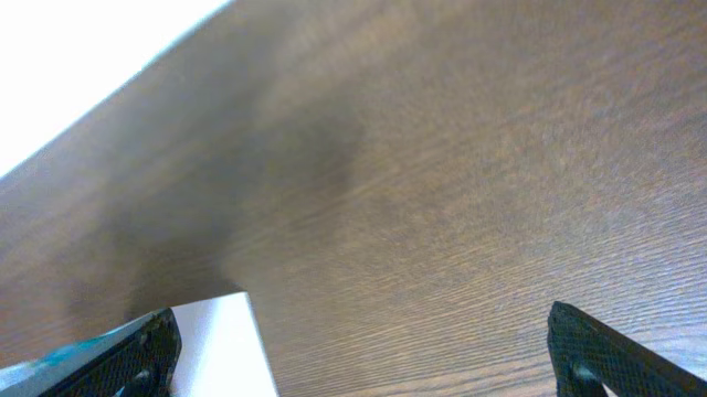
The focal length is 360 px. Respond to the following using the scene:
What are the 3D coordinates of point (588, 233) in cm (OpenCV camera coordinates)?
(15.3, 2.3, 22.9)

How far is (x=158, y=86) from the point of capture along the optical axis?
0.395 m

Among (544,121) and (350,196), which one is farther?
(350,196)

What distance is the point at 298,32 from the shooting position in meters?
0.330

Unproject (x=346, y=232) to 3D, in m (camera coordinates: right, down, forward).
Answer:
(-0.003, 0.028, 0.293)

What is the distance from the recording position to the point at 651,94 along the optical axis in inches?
8.77

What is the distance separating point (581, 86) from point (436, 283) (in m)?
0.167

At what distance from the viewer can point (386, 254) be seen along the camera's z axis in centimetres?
27.8

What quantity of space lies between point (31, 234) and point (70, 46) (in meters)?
0.263

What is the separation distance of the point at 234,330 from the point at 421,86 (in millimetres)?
250

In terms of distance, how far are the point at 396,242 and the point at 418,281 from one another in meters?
0.034

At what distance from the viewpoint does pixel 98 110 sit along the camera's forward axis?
1.417 feet

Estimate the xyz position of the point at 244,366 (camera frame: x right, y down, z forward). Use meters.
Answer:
(-0.085, 0.136, 0.285)

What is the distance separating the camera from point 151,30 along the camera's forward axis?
1.212 ft

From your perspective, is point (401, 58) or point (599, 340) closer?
point (599, 340)

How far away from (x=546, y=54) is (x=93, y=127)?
48.7 centimetres

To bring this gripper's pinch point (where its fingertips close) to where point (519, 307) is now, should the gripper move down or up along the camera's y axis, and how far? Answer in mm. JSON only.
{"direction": "down", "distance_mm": 39}

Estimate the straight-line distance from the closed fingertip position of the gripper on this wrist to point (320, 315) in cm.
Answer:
21.0

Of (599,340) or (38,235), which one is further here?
(38,235)

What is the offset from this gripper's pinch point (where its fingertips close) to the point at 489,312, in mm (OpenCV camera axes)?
(97, 45, 152)

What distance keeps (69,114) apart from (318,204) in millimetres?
364

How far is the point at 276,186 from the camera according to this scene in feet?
1.057

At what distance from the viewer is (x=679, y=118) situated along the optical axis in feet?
0.710

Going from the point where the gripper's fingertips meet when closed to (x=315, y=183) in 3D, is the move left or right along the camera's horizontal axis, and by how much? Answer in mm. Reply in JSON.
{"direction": "left", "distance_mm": 30}

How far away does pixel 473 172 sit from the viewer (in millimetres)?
259

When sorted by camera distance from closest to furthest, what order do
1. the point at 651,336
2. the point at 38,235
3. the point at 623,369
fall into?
the point at 623,369
the point at 651,336
the point at 38,235

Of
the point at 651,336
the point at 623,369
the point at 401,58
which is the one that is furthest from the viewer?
the point at 401,58
